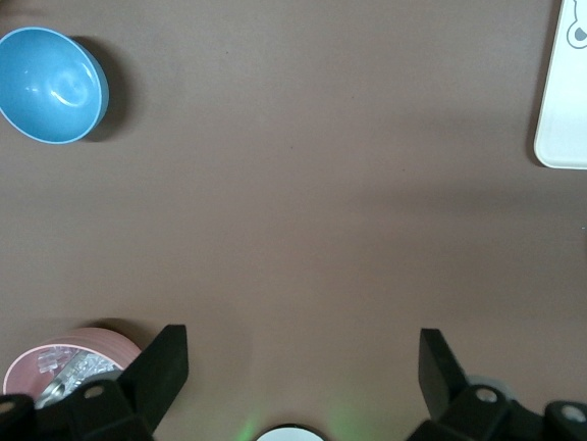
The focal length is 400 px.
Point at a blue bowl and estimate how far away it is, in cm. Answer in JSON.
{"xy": [53, 83], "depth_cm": 49.7}
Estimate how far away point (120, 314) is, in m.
0.607
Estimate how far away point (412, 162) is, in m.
0.541
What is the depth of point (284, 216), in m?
0.562
